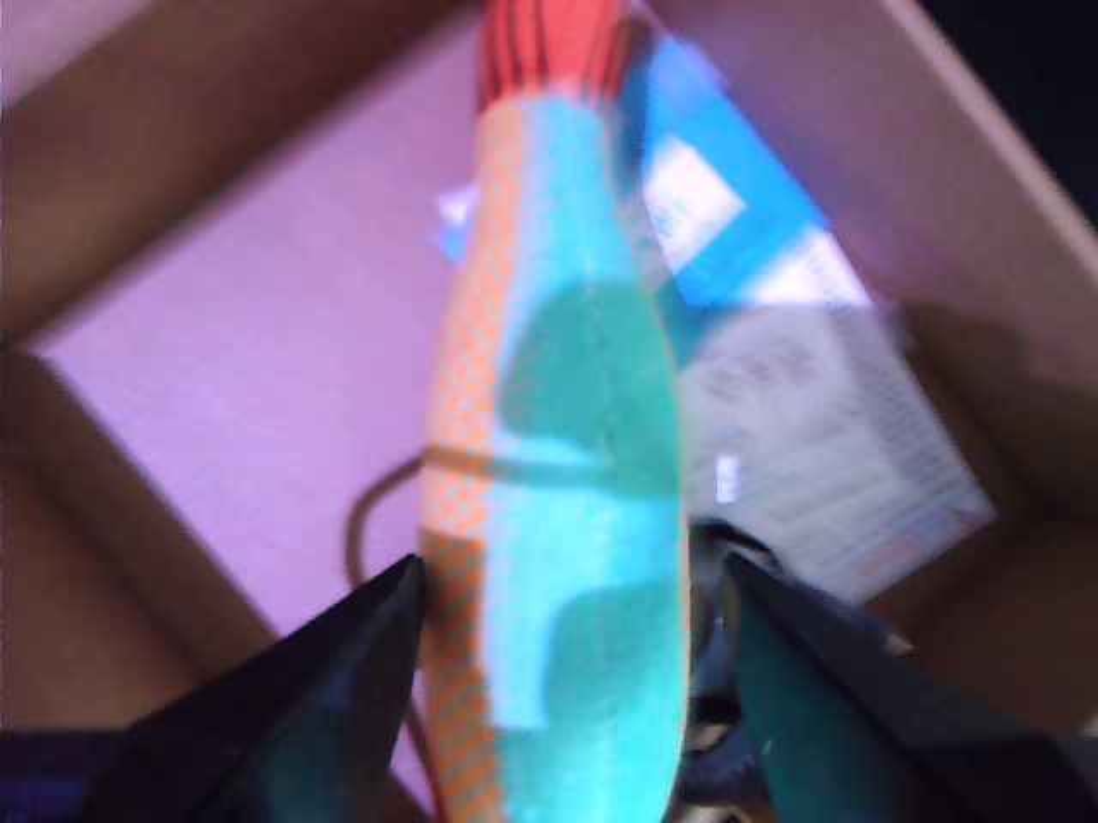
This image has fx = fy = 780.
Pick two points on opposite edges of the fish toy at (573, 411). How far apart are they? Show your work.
Real span: about 4.5 cm
Endpoints: (429, 411), (678, 411)
Apparent span = 678 - 429 = 249 px
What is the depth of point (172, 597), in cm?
18.9
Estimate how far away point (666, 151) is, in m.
0.205
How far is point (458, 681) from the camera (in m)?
0.126
